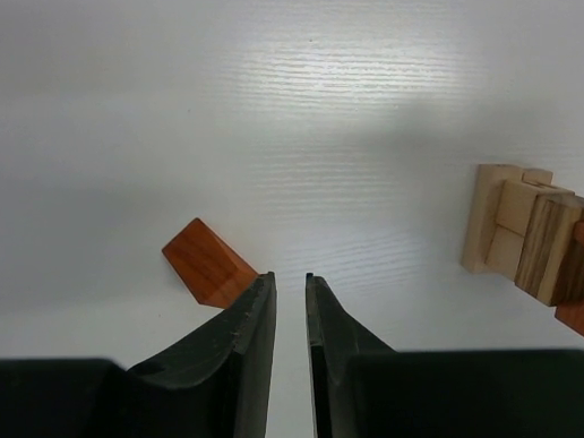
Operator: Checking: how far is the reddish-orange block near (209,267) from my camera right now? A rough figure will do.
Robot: 0.25 m.
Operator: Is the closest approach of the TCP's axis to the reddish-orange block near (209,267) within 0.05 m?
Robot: No.
